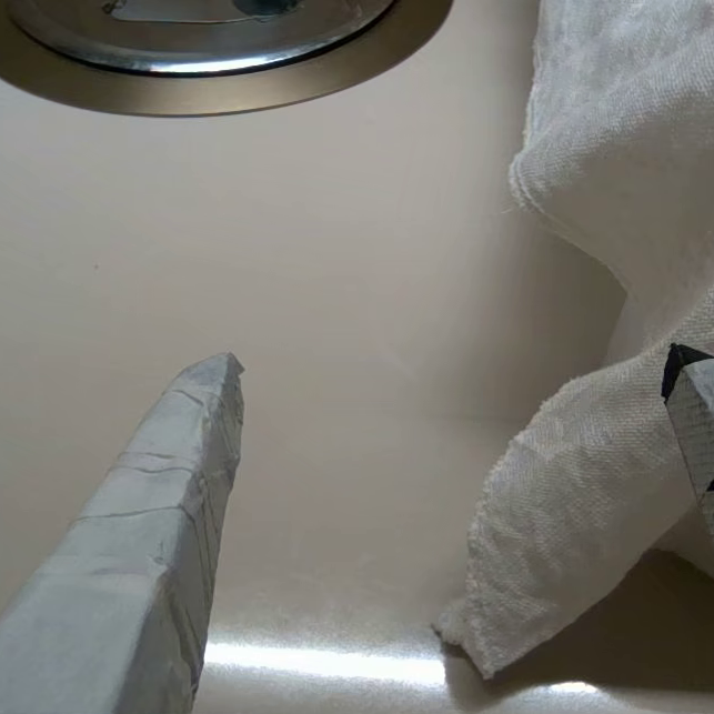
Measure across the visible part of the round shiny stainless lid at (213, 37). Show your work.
True size ≈ 15.4 cm
Edge pixels: (33, 37), (348, 37)
Size in the image = 348 - 33 = 315 px
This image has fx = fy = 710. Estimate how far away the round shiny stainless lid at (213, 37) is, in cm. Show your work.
Distance = focal length · true size / size in the image = 710 · 15.4 / 315 = 34.7 cm
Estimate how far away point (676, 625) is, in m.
0.20
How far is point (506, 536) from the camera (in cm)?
15.7
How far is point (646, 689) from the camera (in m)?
0.18
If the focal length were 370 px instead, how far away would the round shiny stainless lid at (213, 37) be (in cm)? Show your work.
Distance = focal length · true size / size in the image = 370 · 15.4 / 315 = 18.1 cm
